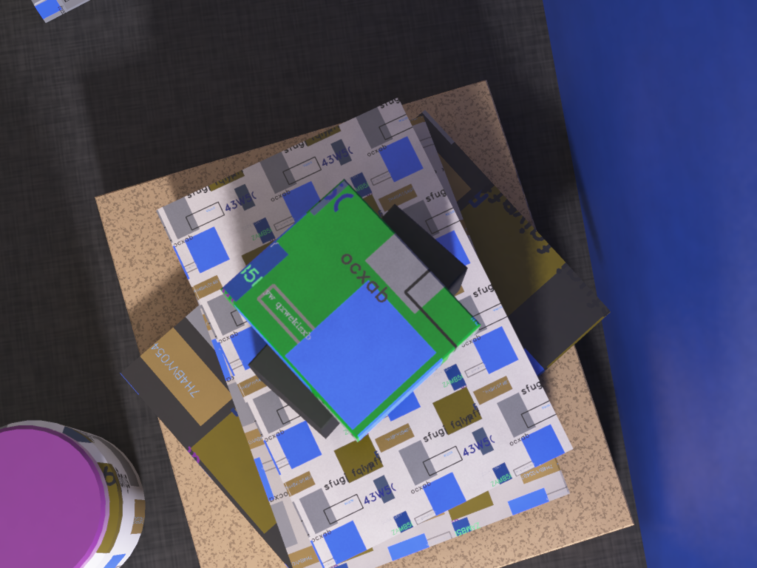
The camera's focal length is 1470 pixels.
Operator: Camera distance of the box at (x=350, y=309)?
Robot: 0.626 m.
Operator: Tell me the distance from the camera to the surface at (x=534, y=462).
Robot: 0.712 m.
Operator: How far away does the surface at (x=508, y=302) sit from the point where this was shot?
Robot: 0.786 m.
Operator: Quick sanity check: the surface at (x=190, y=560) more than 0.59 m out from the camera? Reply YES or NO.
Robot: YES.
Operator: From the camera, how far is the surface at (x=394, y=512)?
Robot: 0.707 m.
